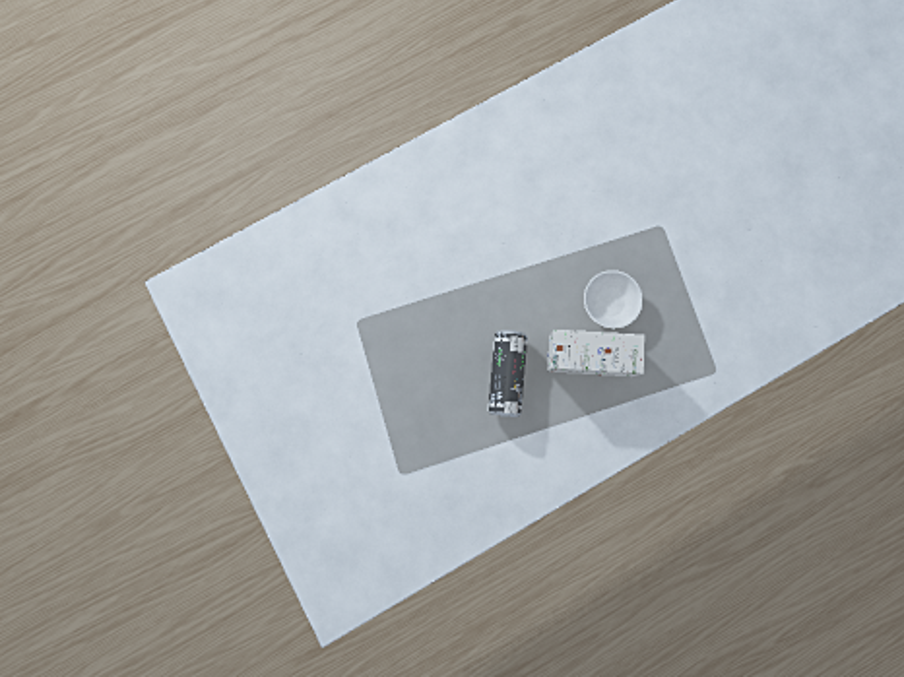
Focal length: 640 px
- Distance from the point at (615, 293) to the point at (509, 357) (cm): 21.7 cm
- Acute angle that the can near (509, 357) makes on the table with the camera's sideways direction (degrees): 84°
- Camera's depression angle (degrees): 82°
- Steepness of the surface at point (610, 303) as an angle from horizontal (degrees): 1°
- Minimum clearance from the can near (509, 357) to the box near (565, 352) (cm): 3.7 cm
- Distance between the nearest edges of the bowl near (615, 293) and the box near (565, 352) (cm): 1.5 cm
